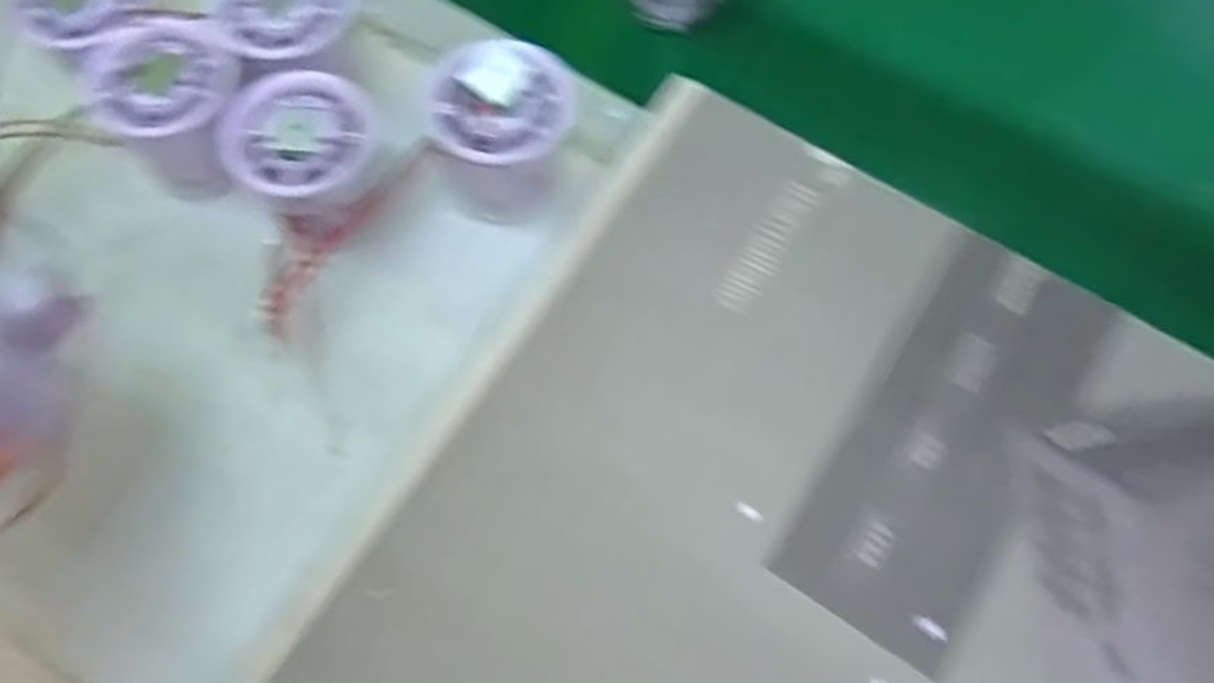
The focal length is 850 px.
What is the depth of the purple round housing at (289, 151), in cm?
33.9
